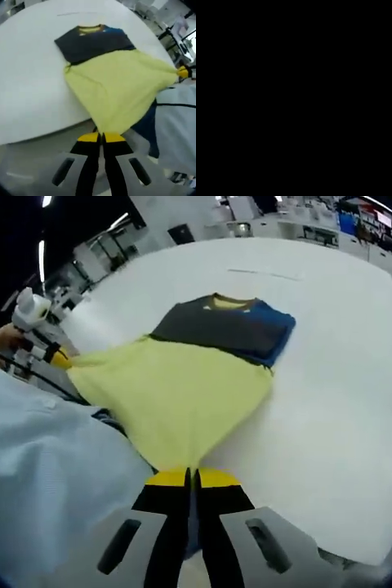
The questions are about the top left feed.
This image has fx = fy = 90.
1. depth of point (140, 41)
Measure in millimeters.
around 381 millimeters
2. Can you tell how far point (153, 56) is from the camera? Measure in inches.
around 15.1 inches
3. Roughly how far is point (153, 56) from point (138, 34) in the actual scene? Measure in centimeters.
around 17.7 centimeters
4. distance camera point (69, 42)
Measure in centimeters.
around 26.3 centimeters
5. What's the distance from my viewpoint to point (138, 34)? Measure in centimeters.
around 39.9 centimeters
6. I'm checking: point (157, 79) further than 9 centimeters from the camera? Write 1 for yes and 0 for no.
1
